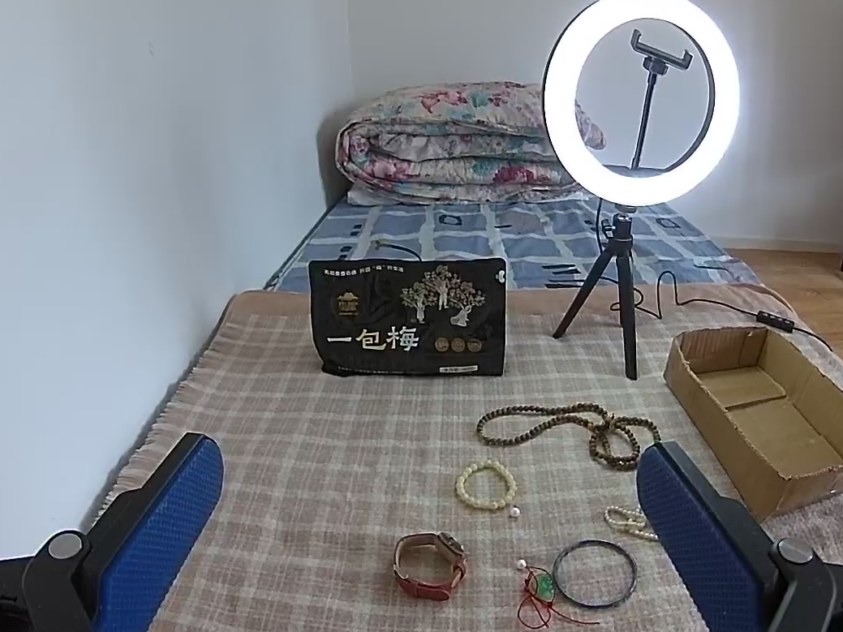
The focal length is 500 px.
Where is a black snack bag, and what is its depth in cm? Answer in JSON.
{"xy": [410, 319], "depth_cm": 60.7}
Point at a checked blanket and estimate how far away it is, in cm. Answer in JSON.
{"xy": [277, 599], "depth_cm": 33.9}
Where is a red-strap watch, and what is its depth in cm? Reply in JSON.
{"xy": [429, 568], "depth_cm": 37.1}
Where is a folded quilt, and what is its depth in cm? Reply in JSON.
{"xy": [456, 144], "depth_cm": 133.8}
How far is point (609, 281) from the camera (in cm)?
89.2
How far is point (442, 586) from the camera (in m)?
0.342
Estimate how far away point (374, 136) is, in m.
1.308
